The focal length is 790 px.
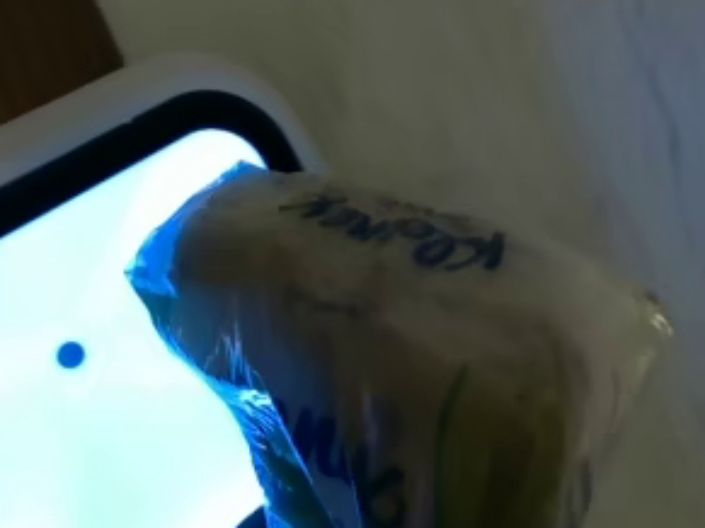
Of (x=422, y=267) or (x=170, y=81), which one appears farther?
(x=170, y=81)

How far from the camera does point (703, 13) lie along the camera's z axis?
0.148 metres

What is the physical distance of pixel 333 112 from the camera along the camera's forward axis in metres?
0.203

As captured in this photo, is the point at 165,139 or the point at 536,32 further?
the point at 536,32

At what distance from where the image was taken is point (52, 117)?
123 millimetres

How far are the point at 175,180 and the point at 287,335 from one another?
5.9 centimetres

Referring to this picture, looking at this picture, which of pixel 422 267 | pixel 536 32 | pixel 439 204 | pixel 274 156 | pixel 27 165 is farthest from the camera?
pixel 439 204

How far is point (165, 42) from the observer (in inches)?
8.79

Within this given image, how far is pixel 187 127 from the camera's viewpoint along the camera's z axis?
0.434 feet

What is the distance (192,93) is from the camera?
0.437 ft

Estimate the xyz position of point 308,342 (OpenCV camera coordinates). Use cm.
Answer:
(-0.4, 0.8, 7.8)

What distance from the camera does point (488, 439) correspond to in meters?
0.065

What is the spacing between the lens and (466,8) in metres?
0.173

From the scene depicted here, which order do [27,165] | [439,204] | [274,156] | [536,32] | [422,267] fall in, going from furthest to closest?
1. [439,204]
2. [536,32]
3. [274,156]
4. [27,165]
5. [422,267]

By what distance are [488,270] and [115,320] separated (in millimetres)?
71

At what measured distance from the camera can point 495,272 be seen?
75 mm

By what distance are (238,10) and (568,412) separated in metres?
0.168

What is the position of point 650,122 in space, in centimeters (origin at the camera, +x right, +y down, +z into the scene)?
(6.3, -3.0, 16.2)

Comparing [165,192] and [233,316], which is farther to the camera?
[165,192]

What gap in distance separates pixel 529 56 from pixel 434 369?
0.119 metres

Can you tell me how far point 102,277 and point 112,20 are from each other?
0.431ft

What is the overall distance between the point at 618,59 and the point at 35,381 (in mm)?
125

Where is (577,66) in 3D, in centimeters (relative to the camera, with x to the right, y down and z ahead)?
(4.8, -4.2, 16.6)
